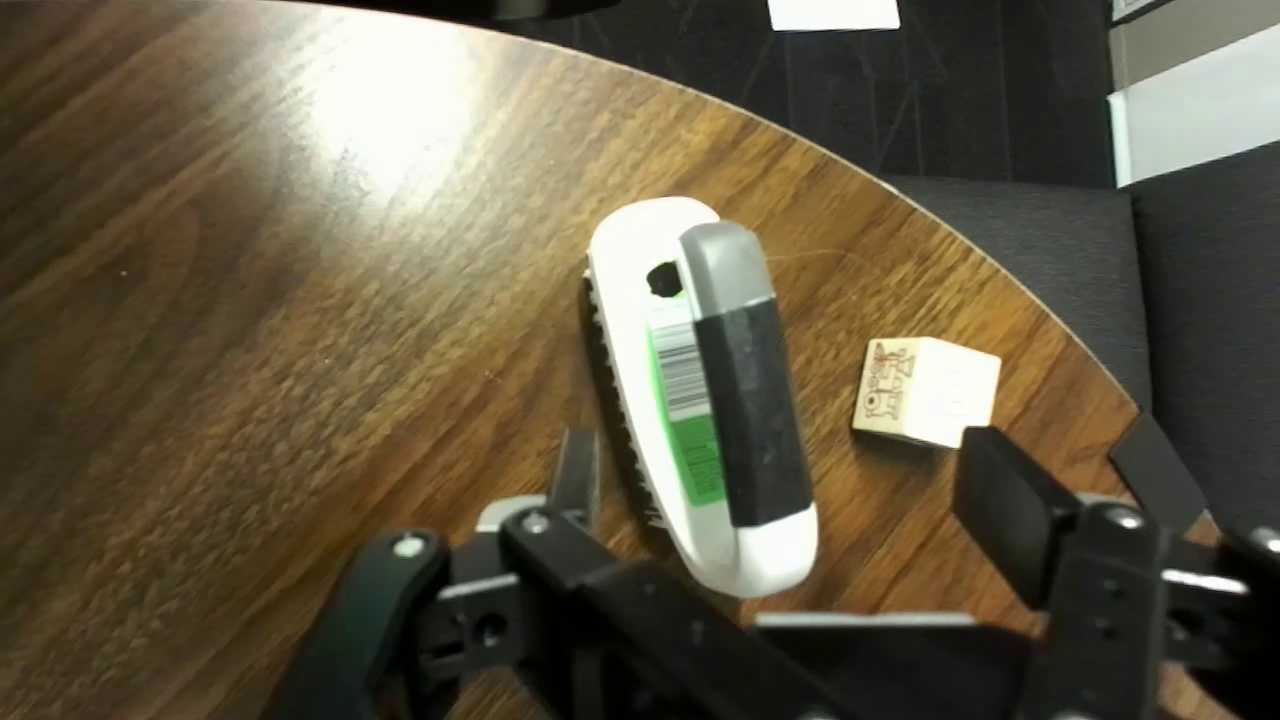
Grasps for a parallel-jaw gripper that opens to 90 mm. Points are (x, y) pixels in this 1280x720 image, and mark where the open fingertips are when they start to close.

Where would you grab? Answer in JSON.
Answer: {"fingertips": [[592, 330], [808, 444]]}

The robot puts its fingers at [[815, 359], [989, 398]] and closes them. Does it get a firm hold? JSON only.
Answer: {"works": true}

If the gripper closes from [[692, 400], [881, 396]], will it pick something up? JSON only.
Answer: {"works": false, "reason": "finger_hits_object"}

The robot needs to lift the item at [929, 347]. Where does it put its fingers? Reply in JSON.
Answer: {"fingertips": [[903, 309], [904, 474]]}

